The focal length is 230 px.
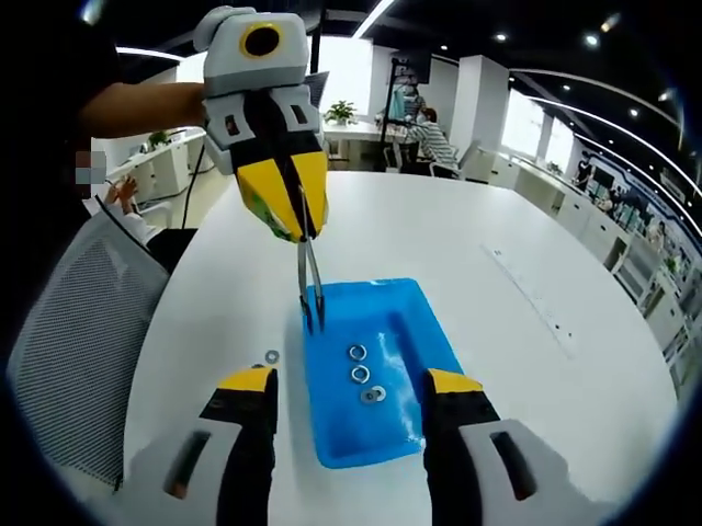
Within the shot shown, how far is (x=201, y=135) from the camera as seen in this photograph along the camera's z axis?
274.0 cm

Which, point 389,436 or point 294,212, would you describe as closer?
point 294,212

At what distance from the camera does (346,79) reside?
119.08 inches

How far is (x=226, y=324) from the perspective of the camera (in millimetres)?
239

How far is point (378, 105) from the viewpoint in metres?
3.384

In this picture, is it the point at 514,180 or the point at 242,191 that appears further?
the point at 514,180

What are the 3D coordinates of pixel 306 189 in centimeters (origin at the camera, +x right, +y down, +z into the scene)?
(-2.4, -4.1, 11.3)

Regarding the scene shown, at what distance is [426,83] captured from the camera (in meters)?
1.284

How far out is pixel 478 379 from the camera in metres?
0.206

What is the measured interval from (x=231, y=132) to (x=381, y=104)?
4.360 m

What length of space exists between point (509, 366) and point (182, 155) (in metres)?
3.865

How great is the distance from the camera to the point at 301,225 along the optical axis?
11.1 centimetres

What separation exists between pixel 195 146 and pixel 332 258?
4.084 metres

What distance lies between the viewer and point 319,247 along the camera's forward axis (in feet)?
1.225

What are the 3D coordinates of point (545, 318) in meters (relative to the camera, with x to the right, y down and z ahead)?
(0.314, 0.082, 0.274)

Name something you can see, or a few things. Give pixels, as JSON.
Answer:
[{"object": "tweezers", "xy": [304, 274]}]

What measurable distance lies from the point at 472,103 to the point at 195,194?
453.9cm
